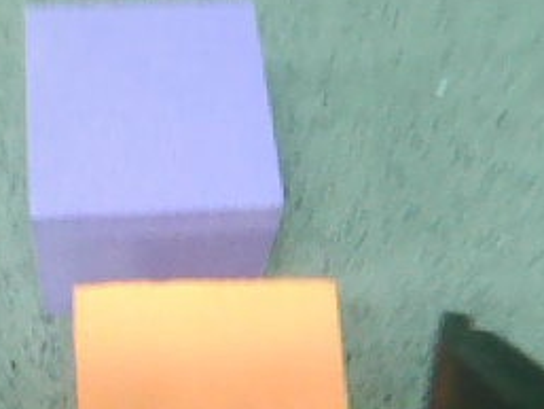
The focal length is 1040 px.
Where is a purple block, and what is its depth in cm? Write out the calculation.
Location: (151, 143)
Endpoints: (30, 162), (272, 126)
Size in pixels = sqrt((272 - 30)^2 + (162 - 126)^2) = 245 px
Real size: about 5.9 cm
Distance = focal length * real size / size in pixels = 1040 * 5.9 / 245 = 25.0 cm
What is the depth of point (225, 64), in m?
0.259
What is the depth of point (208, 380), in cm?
22.0
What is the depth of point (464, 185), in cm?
31.4
